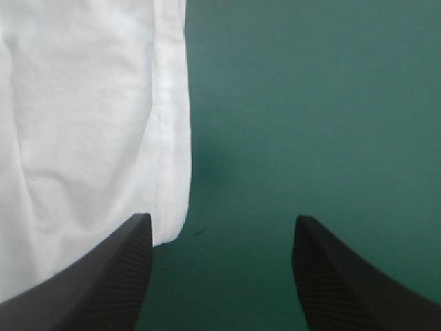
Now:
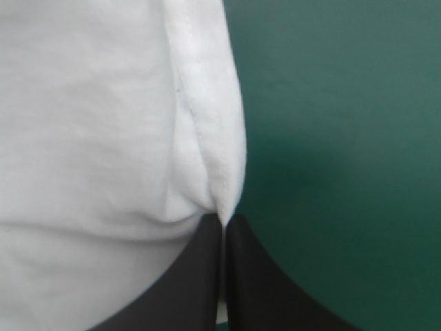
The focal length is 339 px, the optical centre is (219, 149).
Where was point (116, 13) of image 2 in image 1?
[137, 63]
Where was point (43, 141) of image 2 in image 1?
[82, 129]
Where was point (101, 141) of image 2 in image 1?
[117, 132]
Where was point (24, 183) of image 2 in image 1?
[65, 154]
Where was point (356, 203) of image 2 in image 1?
[264, 184]
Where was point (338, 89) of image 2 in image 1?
[254, 115]
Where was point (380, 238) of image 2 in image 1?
[278, 208]
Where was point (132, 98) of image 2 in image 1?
[140, 109]
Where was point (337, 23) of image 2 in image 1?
[253, 81]
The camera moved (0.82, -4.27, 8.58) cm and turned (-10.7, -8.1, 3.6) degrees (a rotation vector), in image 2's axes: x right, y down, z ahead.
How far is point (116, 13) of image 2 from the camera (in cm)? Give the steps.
In image 1: (137, 63)
Lens distortion: small
Corrected for the turn = (137, 63) rotated by (10.7, 8.1, -3.6) degrees = (175, -1)
Shift in x = 175 - 116 = 59 px
Pixels from centre = 175 - 219 = -44 px
Depth = (focal length × move right - pixels from centre × move ahead) / shift = (339 × 0.82 - (-44) × 8.58) / 59 = (277.98 - (-377.52)) / 59 = 655.5 / 59 = 11.1 cm
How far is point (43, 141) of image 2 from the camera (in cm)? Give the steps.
In image 1: (82, 129)
Lens distortion: small
Corrected for the turn = (82, 129) rotated by (10.7, 8.1, -3.6) degrees = (129, 74)
Shift in x = 129 - 43 = 86 px
Pixels from centre = 129 - 219 = -90 px
Depth = (focal length × move right - pixels from centre × move ahead) / shift = (339 × 0.82 - (-90) × 8.58) / 86 = (277.98 - (-772.2)) / 86 = 1050.18 / 86 = 12.2 cm
